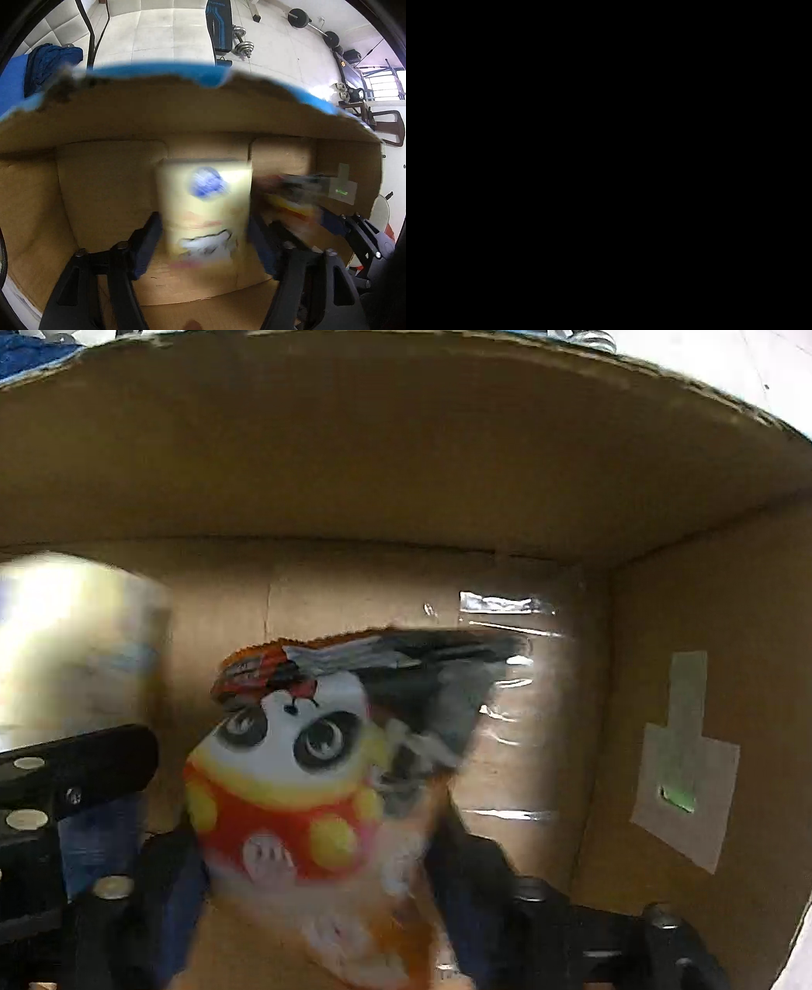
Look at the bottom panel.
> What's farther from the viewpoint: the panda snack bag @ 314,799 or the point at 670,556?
the point at 670,556
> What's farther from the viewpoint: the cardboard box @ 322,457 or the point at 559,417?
the cardboard box @ 322,457
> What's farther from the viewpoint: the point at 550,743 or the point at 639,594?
the point at 550,743
